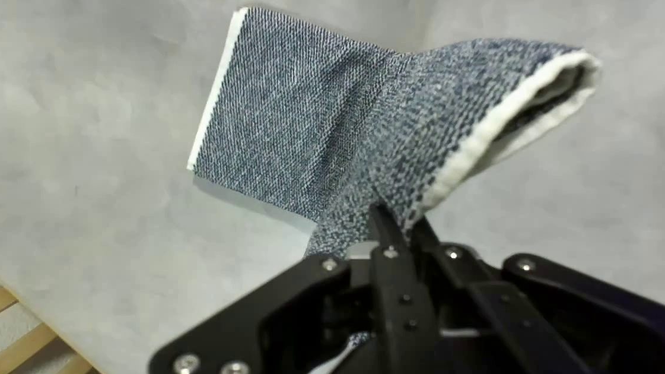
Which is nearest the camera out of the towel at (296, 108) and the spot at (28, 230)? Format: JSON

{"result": "towel at (296, 108)"}

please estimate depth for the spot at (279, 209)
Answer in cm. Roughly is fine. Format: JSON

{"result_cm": 45}

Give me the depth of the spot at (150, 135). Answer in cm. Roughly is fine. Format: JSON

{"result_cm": 45}

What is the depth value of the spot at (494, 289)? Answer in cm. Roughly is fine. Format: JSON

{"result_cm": 10}

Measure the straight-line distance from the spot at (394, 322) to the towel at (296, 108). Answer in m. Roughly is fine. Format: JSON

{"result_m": 0.32}

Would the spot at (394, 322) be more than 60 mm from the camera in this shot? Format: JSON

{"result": true}

